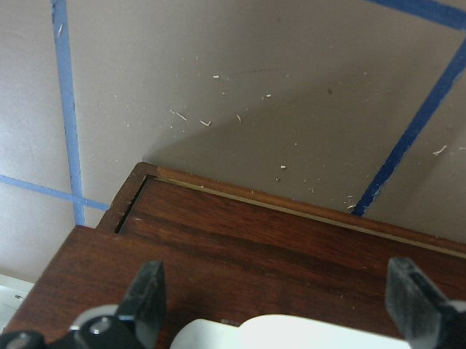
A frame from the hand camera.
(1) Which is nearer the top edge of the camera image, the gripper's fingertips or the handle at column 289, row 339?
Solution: the gripper's fingertips
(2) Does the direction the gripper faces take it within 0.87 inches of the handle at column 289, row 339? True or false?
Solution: false
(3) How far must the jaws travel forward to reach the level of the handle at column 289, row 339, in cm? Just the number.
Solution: 2.2
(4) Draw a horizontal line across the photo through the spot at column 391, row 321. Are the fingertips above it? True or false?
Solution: true
